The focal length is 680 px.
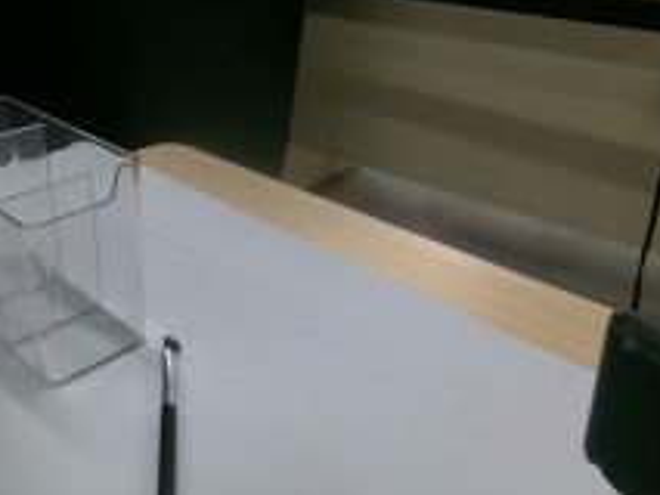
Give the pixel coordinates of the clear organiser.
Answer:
(29, 236)

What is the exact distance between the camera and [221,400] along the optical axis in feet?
0.995

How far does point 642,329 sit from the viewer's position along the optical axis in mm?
87

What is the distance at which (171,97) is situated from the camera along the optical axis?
1072 millimetres

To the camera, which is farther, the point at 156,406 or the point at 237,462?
the point at 156,406

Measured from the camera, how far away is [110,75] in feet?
3.084

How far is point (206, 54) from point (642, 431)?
110.6 cm

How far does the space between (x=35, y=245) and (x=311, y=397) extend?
0.464ft

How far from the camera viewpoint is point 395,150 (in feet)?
5.462

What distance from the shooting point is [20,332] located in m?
0.293

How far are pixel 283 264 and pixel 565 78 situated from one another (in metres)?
1.142

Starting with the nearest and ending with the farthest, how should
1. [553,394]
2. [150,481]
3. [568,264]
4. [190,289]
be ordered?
[150,481]
[553,394]
[190,289]
[568,264]

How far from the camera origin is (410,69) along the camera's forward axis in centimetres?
157.7

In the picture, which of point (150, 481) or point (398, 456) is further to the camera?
point (398, 456)

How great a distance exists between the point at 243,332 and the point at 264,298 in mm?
36

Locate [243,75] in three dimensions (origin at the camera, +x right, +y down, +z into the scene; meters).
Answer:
(-0.158, -0.308, 1.219)

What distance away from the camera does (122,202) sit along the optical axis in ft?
0.941

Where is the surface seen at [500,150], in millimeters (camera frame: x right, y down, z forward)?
(349, -203, 1523)
